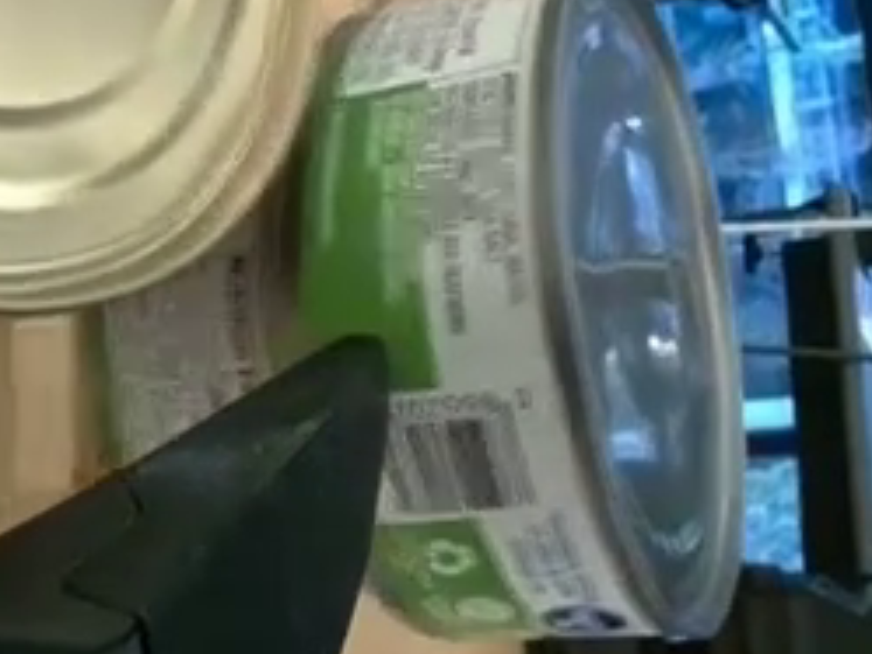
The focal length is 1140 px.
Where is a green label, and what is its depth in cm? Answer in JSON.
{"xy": [443, 333], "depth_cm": 11.6}
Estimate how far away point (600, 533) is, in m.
0.120
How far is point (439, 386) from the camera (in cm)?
11.7
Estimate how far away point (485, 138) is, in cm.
12.0
